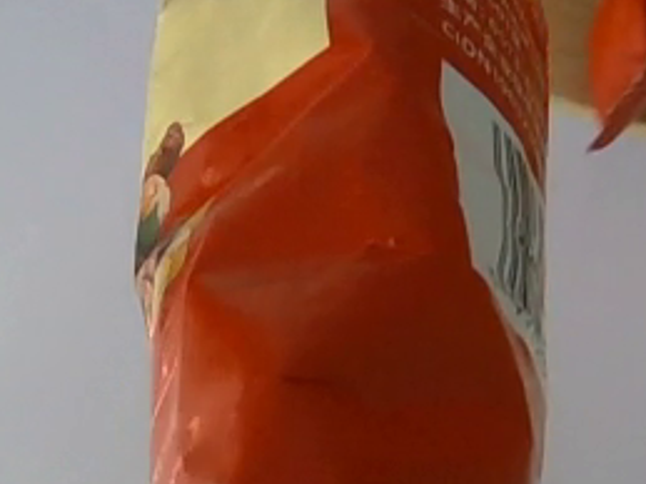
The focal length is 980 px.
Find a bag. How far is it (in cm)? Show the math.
Location: (340, 238)
Opposite edges: (156, 373), (543, 379)
Apparent size = √((543 − 156)² + (379 − 373)²) = 387 px
True size ≈ 3.4 cm
Depth = focal length × true size ÷ apparent size = 980 × 3.4 ÷ 387 = 8.6 cm
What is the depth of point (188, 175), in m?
0.096
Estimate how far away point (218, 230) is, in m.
0.086
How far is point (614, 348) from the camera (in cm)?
89.7
